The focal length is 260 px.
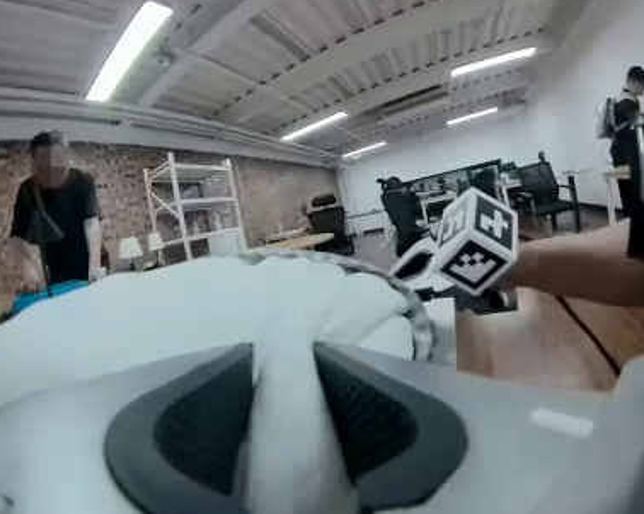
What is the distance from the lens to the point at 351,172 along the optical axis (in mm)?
5701

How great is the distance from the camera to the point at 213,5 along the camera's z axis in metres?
1.374

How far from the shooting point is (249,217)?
4.264 meters

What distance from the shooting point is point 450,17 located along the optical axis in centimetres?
207.4

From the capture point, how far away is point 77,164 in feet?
6.202

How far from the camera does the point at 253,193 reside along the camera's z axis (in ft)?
14.401

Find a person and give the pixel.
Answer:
[58,223]

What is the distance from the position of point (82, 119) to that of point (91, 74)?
573 millimetres

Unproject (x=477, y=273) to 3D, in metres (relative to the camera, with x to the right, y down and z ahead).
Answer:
(0.168, 0.021, 0.268)

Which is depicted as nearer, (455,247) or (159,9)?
(455,247)

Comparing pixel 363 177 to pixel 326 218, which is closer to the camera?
pixel 326 218

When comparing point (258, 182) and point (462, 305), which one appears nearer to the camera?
point (462, 305)

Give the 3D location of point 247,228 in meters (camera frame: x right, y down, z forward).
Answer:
(-1.238, -0.463, 4.193)

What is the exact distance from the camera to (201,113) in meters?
3.319

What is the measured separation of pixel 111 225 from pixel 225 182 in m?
1.887

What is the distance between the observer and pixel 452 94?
4.518 meters

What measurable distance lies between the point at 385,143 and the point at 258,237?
3.408 meters

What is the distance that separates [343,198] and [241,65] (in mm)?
3577
